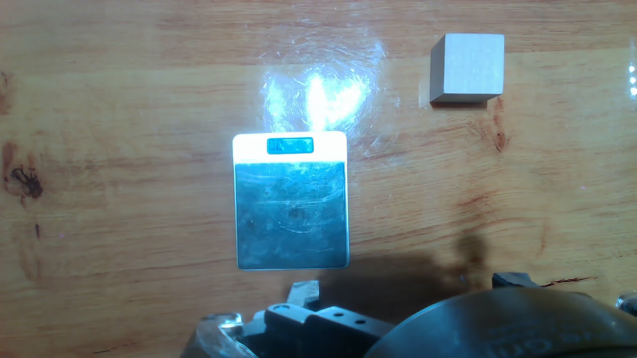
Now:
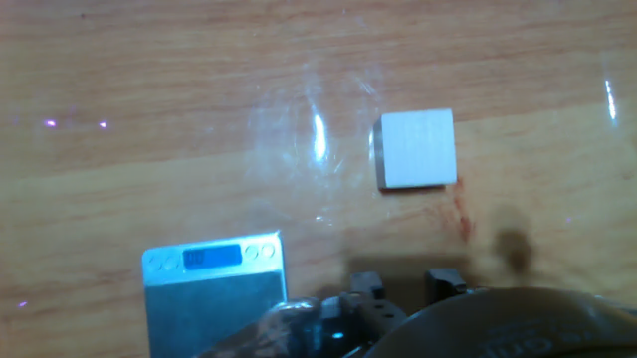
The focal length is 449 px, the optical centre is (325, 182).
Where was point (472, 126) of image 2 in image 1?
[514, 57]
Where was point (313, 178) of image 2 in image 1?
[376, 90]
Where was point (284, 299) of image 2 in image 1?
[345, 185]
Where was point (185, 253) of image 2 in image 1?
[268, 140]
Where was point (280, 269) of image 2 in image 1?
[344, 160]
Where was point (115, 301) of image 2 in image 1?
[206, 177]
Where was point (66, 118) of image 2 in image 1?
[171, 22]
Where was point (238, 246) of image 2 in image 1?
[311, 138]
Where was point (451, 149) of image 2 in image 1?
[499, 67]
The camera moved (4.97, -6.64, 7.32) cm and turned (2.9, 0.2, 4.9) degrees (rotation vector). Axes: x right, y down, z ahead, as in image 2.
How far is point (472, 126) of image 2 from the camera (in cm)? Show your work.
Match in image 1: (514, 57)
Lens distortion: small
Corrected for the turn = (514, 57) rotated by (-2.9, -0.2, -4.9) degrees = (499, 66)
Disparity in y = 66 - 126 = -60 px
Pixels from centre = 66 - 182 = -116 px
Depth = (focal length * move down - pixels from centre * move ahead) / disparity = (449 * (-6.64) - (-116) * 7.32) / (-60) = (-2981.36 - (-849.12)) / (-60) = -2132.24 / (-60) = 35.5 cm
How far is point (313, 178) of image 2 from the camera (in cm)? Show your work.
Match in image 1: (376, 90)
Lens distortion: small
Corrected for the turn = (376, 90) rotated by (-2.9, -0.2, -4.9) degrees = (367, 110)
Disparity in y = 110 - 178 = -68 px
Pixels from centre = 110 - 182 = -72 px
Depth = (focal length * move down - pixels from centre * move ahead) / disparity = (449 * (-6.64) - (-72) * 7.32) / (-68) = (-2981.36 - (-527.04)) / (-68) = -2454.32 / (-68) = 36.1 cm
